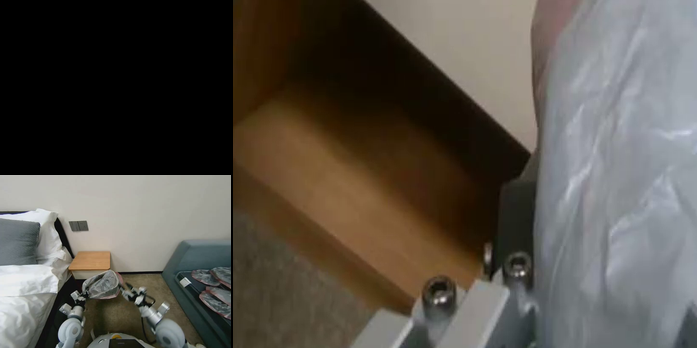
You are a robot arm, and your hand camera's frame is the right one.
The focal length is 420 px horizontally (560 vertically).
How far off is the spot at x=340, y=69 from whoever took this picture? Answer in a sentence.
It's roughly 60.2 centimeters from the lens.

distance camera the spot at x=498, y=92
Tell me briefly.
About 34.0 centimeters from the camera.

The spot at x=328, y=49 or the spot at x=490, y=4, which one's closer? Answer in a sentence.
The spot at x=490, y=4 is closer.

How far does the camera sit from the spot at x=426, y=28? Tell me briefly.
Close to 33.3 centimeters.

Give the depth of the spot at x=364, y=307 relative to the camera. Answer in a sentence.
I'd say 52.5 centimeters.

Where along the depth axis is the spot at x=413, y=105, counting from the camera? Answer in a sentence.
Its depth is about 64.8 centimeters.

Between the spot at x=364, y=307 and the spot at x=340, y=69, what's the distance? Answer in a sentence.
My estimate is 24.7 centimeters.

